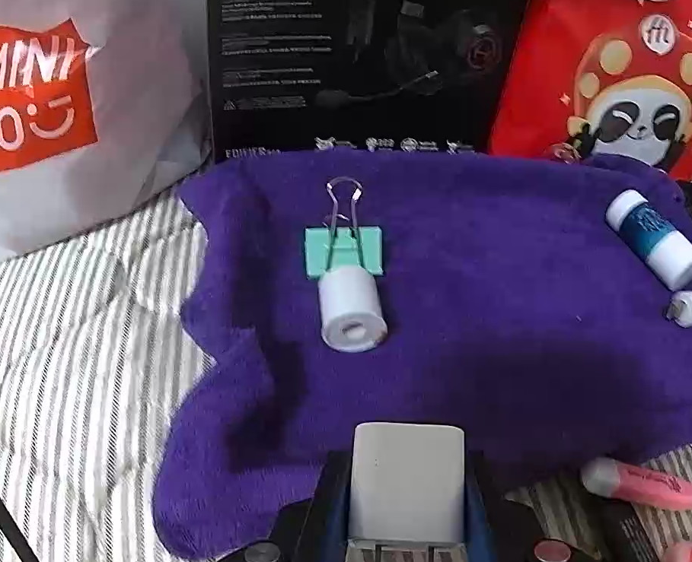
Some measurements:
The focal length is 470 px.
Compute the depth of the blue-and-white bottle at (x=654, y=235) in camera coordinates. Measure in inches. 10.8 inches
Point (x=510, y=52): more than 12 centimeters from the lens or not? yes
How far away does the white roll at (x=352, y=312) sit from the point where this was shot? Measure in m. 0.208 meters
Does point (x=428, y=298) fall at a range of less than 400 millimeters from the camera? yes
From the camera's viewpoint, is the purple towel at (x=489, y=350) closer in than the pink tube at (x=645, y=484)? no
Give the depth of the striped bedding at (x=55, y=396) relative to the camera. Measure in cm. 20.5 centimeters
